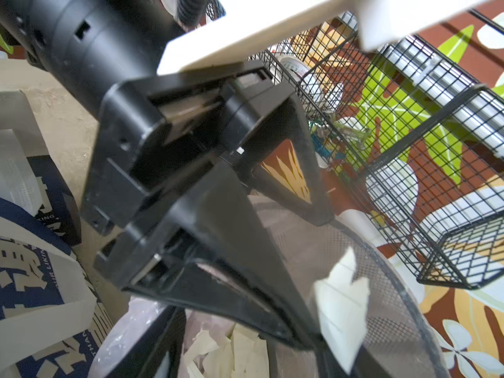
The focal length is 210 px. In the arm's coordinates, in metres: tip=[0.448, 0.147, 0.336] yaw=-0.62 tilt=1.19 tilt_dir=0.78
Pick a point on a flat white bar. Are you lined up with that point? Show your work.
Flat white bar: pixel (272, 29)
Going straight down, the gripper lands at: (247, 309)
Gap right in the image ≈ -0.026 m, ignoring height (the point only appears right of the landing spot because of the viewpoint)
Gap up in the image ≈ 0.050 m
Image right, in the arm's axes = (cos(yaw), sin(yaw)) = (cos(-0.62), sin(-0.62)) = (0.814, -0.581)
Image up, in the arm's axes = (-sin(yaw), cos(yaw)) = (0.581, 0.814)
Move = gap right * image right + gap up * image up = -0.026 * (0.814, -0.581) + 0.050 * (0.581, 0.814) = (0.008, 0.056) m
Target = tip + move = (0.448, 0.147) + (0.008, 0.056) = (0.456, 0.203) m
Distance to move = sqrt(0.008^2 + 0.056^2) = 0.057 m
Lined up (within 0.02 m)? 0.057 >= 0.02, so no
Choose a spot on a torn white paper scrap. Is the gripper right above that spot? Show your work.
Torn white paper scrap: pixel (341, 314)
Going straight down, the gripper lands at: (247, 309)
Gap right in the image ≈ 0.022 m
Gap up in the image ≈ -0.007 m
Image right, in the arm's axes = (cos(yaw), sin(yaw)) = (cos(-0.62), sin(-0.62)) = (0.814, -0.581)
Image up, in the arm's axes = (-sin(yaw), cos(yaw)) = (0.581, 0.814)
Move = gap right * image right + gap up * image up = 0.022 * (0.814, -0.581) + (-0.007) * (0.581, 0.814) = (0.014, -0.018) m
Target = tip + move = (0.448, 0.147) + (0.014, -0.018) = (0.462, 0.129) m
Distance to move = sqrt(0.014^2 + (-0.018)^2) = 0.023 m
Lined up (within 0.02 m)? 0.023 >= 0.02, so no
